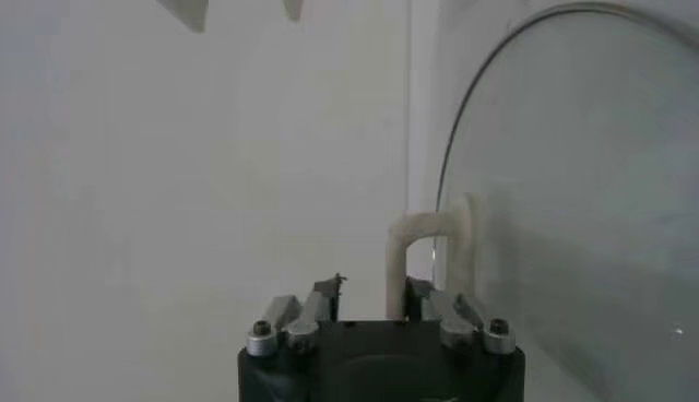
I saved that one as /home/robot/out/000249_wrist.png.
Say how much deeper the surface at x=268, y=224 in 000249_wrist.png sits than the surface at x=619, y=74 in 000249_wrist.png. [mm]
Around 400 millimetres.
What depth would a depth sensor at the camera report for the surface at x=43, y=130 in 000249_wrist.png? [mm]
Around 493 millimetres.
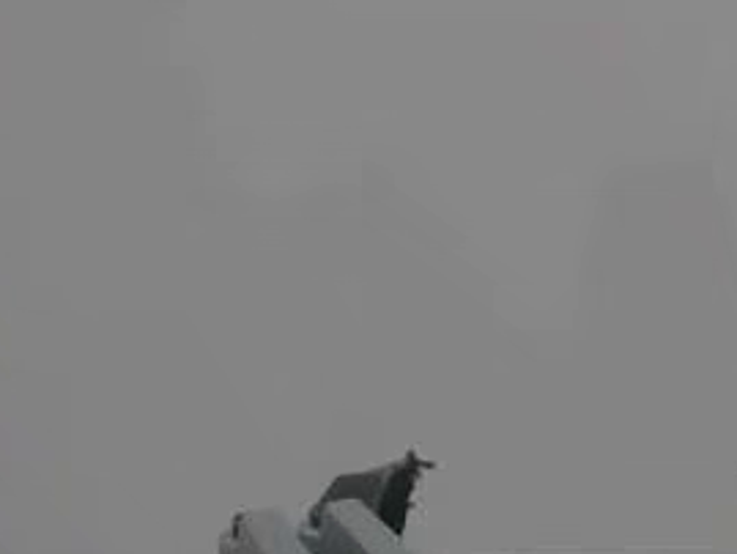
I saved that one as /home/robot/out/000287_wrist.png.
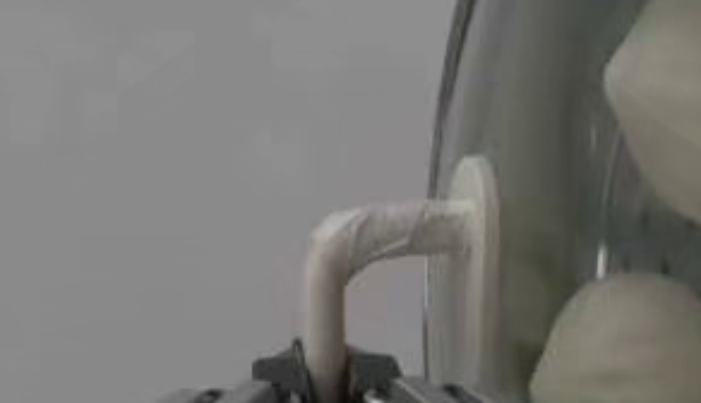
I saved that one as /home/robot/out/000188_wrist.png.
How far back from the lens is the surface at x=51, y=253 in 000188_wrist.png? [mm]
Around 501 millimetres.
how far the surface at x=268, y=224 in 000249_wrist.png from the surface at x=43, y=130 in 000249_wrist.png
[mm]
Around 334 millimetres.
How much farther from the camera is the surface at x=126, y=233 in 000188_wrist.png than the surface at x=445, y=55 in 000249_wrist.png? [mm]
171 millimetres.
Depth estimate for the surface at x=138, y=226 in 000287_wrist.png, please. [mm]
Around 484 millimetres.
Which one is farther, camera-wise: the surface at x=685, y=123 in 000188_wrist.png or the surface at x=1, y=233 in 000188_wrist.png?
The surface at x=1, y=233 in 000188_wrist.png.
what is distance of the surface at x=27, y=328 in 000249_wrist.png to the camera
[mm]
Around 518 millimetres.
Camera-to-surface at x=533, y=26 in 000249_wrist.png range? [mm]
Around 187 millimetres.
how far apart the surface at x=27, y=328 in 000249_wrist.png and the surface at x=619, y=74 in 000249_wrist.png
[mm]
Around 726 millimetres.
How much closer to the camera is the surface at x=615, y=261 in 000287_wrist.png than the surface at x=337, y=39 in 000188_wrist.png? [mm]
76 millimetres.
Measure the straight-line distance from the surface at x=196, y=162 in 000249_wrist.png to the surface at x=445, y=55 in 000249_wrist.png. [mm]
Around 367 millimetres.
